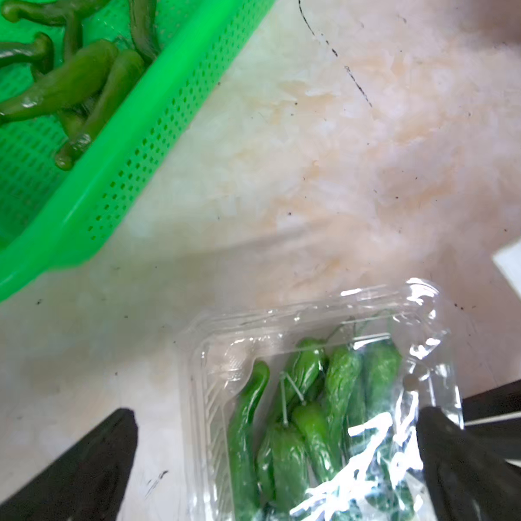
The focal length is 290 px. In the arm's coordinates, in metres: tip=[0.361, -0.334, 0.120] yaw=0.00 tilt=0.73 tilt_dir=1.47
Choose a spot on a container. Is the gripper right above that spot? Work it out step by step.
Container: pixel (367, 482)
Spot straight below the gripper: (258, 382)
Error right in the picture ≈ 0.063 m
Error up in the picture ≈ -0.050 m
Picture right, in the arm's axes = (cos(yaw), sin(yaw)) = (cos(0.00), sin(0.00)) = (1.000, 0.000)
Picture up, in the arm's axes = (-sin(yaw), cos(yaw)) = (0.000, 1.000)
Move = error right × picture right + error up × picture up = 0.063 × (1.000, 0.000) + (-0.050) × (0.000, 1.000) = (0.063, -0.050) m
Target = tip + move = (0.361, -0.334) + (0.063, -0.050) = (0.424, -0.384) m
Length of the move = √(0.063² + (-0.050)²) = 0.080 m
Lined up (within 0.02 m)? 0.080 ≥ 0.02, so no
